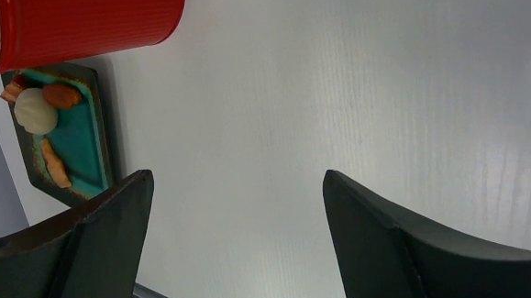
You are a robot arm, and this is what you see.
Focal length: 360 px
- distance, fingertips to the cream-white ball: 0.375 meters
